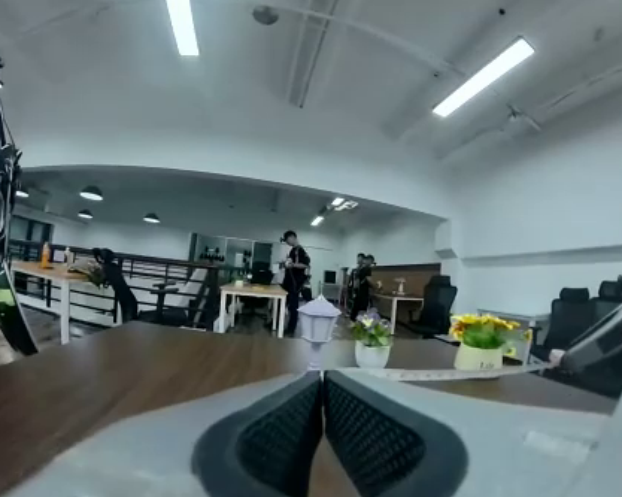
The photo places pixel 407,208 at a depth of 3.14 metres.
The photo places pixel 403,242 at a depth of 4.58 metres.
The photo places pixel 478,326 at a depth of 0.48 metres.
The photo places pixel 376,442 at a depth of 0.06 metres.
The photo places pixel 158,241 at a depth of 4.14 metres.
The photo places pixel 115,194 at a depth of 3.88 metres.
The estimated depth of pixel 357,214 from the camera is 5.34 metres.
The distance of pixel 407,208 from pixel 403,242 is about 1.61 metres.
